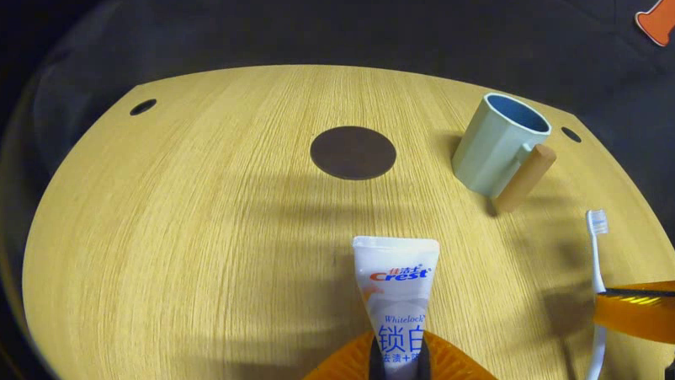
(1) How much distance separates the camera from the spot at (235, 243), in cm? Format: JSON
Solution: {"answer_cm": 22.2}
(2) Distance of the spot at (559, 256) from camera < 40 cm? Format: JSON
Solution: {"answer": true}
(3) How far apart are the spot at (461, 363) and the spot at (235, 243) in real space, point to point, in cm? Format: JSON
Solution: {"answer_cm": 20.1}
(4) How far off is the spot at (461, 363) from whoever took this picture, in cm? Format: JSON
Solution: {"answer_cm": 8.3}
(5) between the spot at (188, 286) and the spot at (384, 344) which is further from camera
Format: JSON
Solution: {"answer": "spot at (188, 286)"}
